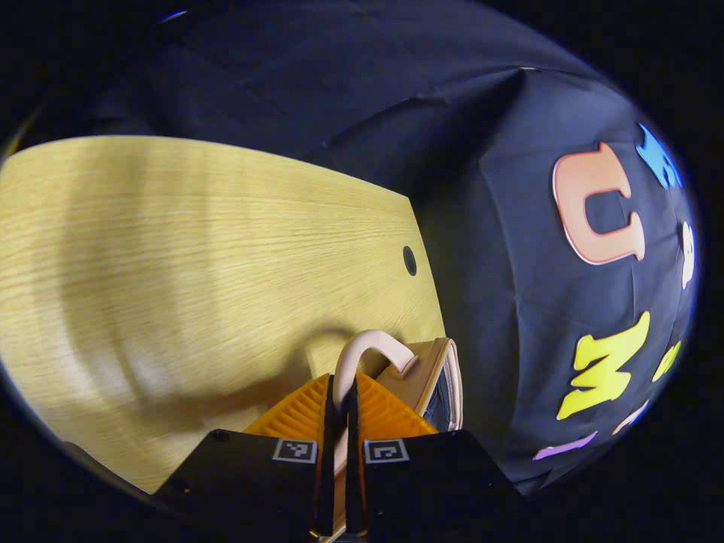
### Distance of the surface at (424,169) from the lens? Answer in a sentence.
The surface at (424,169) has a depth from the camera of 0.461 meters.

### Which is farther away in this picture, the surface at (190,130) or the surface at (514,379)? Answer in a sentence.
Of the two, the surface at (190,130) and the surface at (514,379), the farther is the surface at (514,379).

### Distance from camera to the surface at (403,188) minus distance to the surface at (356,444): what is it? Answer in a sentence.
The camera's distance to the surface at (403,188) is greater than its distance to the surface at (356,444) by 0.428 meters.

